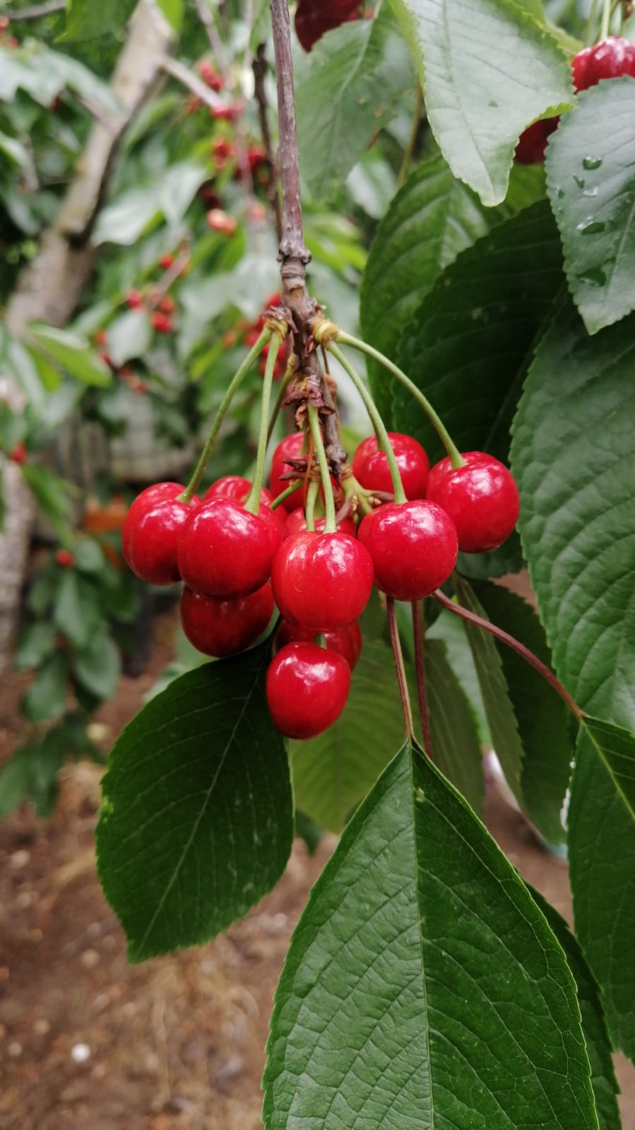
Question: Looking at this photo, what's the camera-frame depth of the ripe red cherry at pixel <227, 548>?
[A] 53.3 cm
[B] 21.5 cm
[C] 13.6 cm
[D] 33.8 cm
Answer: [B]

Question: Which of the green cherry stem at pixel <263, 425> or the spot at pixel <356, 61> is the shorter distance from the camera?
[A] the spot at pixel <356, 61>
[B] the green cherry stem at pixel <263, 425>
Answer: [B]

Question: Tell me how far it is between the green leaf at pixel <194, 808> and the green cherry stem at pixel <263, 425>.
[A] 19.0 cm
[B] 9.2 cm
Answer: [B]

